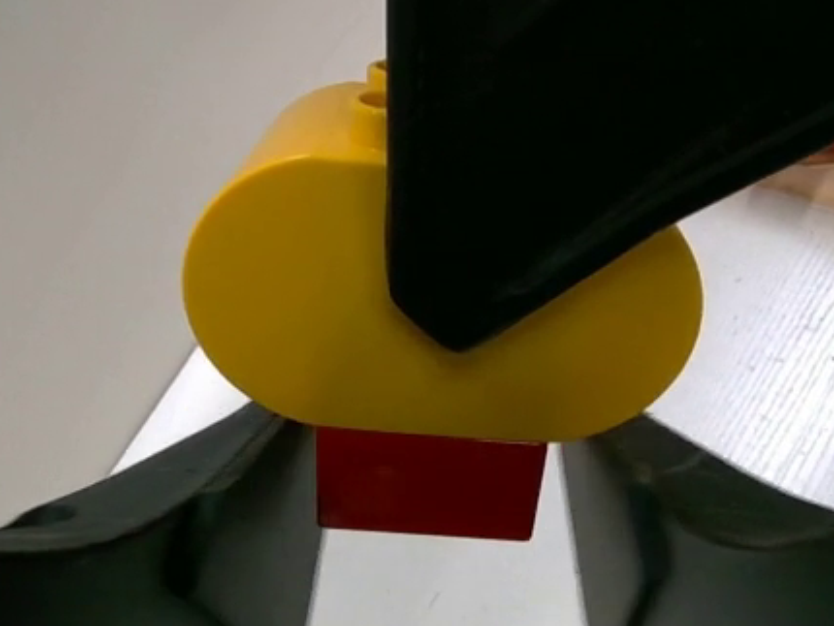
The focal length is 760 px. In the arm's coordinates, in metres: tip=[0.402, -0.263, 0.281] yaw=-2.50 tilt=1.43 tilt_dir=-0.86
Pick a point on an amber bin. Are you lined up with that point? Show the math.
Amber bin: pixel (827, 177)
Spot straight below the gripper: (704, 574)
Error right in the picture ≈ 0.096 m
Error up in the picture ≈ 0.177 m
Picture right, in the arm's axes = (cos(yaw), sin(yaw)) = (cos(-2.50), sin(-2.50)) = (-0.801, -0.598)
Picture up, in the arm's axes = (-sin(yaw), cos(yaw)) = (0.598, -0.801)
Move = error right × picture right + error up × picture up = 0.096 × (-0.801, -0.598) + 0.177 × (0.598, -0.801) = (0.029, -0.199) m
Target = tip + move = (0.402, -0.263) + (0.029, -0.199) = (0.431, -0.462) m
Length of the move = √(0.029² + (-0.199)²) = 0.201 m
Lined up (within 0.02 m)? 0.201 ≥ 0.02, so no
